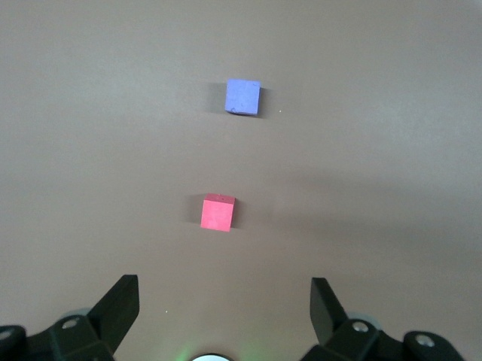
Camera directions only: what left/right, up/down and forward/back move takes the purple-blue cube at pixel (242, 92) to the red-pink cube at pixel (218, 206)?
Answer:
0.047 m left, then 0.217 m down, then 0.041 m forward
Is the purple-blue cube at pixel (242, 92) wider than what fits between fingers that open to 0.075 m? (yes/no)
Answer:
No
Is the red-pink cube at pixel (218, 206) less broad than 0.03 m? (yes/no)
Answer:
No
